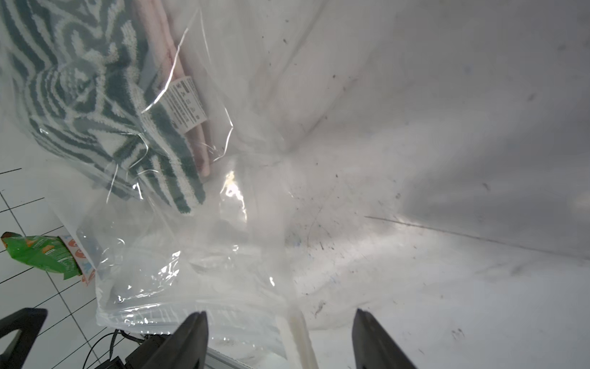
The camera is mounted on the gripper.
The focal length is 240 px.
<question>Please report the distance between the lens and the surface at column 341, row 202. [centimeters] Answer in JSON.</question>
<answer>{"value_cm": 14.3}</answer>
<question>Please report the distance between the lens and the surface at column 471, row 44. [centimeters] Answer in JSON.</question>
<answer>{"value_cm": 9.2}</answer>
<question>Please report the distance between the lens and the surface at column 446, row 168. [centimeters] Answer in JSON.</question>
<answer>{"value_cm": 11.0}</answer>
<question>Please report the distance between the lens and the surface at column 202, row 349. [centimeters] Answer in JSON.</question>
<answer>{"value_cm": 9.0}</answer>
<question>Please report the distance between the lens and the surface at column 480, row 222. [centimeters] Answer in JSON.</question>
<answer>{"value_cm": 11.0}</answer>
